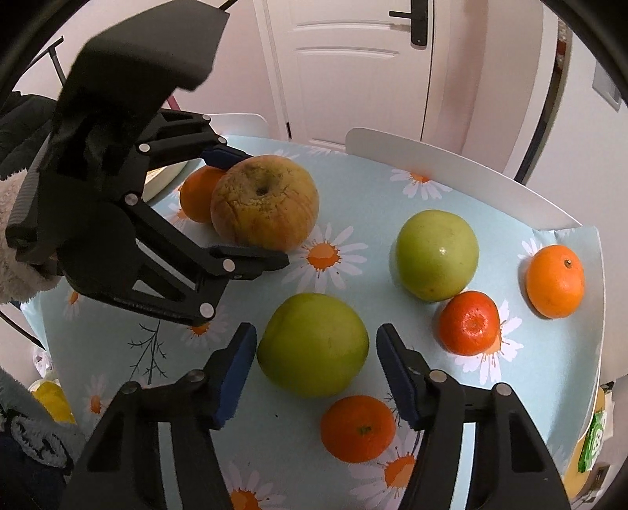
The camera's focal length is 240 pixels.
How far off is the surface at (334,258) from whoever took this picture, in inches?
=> 6.7
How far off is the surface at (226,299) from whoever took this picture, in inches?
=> 6.3
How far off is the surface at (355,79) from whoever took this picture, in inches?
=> 32.4
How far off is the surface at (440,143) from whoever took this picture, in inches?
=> 34.6
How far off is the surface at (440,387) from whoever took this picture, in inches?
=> 2.6
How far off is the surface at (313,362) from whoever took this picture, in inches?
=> 3.6
